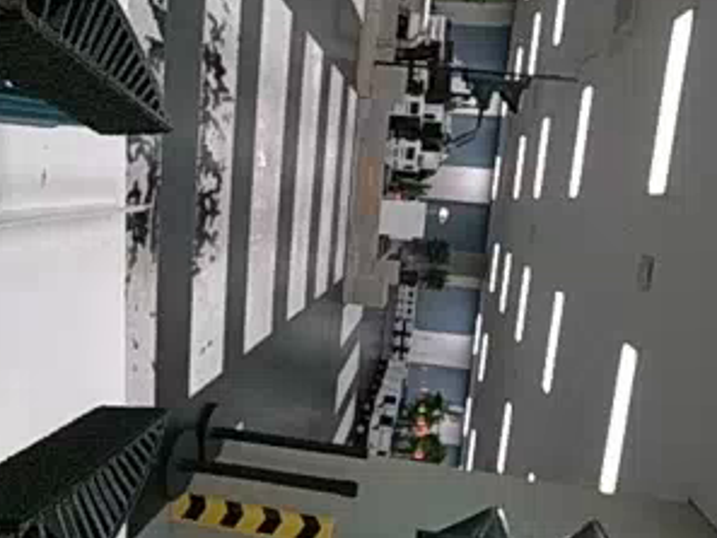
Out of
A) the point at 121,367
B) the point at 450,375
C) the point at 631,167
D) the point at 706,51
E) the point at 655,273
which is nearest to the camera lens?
the point at 121,367

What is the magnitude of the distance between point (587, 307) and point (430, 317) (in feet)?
30.94

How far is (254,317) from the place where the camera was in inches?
136.54

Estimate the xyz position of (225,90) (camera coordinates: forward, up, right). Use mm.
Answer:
(2656, 909, -674)

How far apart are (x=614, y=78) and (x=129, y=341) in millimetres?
5087

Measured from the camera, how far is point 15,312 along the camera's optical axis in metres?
0.49

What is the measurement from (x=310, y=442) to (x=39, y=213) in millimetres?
2519

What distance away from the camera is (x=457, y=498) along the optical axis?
2788mm

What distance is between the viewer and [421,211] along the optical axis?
29.511 ft

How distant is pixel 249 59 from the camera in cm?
291.8

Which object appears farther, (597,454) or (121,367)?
(597,454)

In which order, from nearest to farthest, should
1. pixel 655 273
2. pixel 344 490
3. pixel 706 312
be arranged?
pixel 344 490
pixel 706 312
pixel 655 273

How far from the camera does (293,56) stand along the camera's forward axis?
3.66 meters

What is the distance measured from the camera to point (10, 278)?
0.48 meters

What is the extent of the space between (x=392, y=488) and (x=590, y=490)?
1.13 m

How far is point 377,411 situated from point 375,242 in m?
3.62

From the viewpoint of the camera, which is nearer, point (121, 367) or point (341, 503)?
point (121, 367)

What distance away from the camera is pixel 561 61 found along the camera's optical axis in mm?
7508

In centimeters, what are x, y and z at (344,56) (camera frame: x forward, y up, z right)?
(530.3, 215.7, -14.5)

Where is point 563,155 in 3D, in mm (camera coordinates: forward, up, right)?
(6855, 1490, 2693)

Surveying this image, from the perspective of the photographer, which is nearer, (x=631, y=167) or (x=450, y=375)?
(x=631, y=167)

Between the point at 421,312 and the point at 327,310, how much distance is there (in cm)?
903.9

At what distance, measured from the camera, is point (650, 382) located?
3.58 metres
